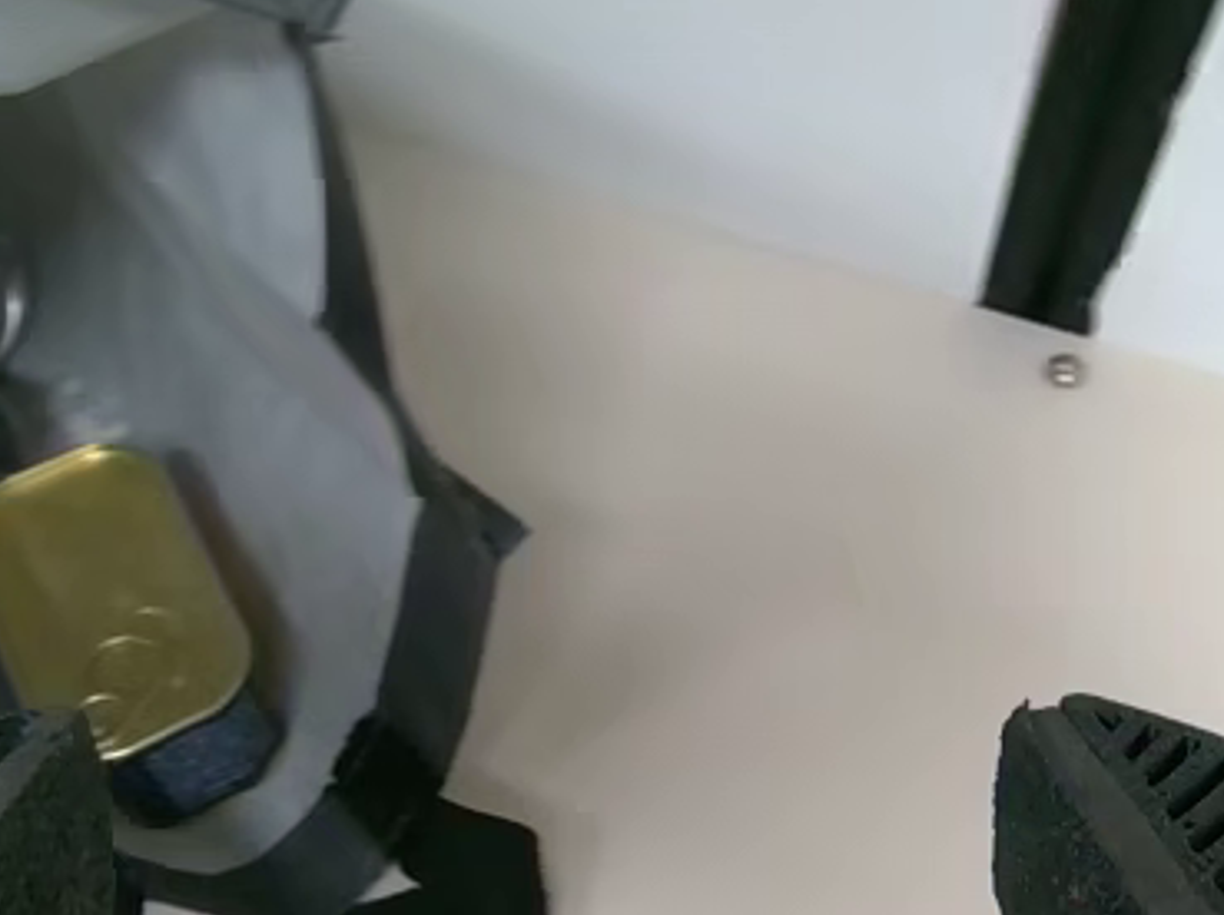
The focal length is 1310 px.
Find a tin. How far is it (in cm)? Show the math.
Pixel: (107, 588)
Edges: (34, 466), (207, 810)
Size in the image = √((207 - 34)² + (810 - 466)²) = 385 px
True size ≈ 10.8 cm
Depth = focal length × true size / size in the image = 1310 × 10.8 / 385 = 36.7 cm
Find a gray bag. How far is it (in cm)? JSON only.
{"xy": [439, 634], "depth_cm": 32.6}
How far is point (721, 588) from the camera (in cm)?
39.6
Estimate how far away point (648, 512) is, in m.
0.41
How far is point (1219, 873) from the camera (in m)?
0.09
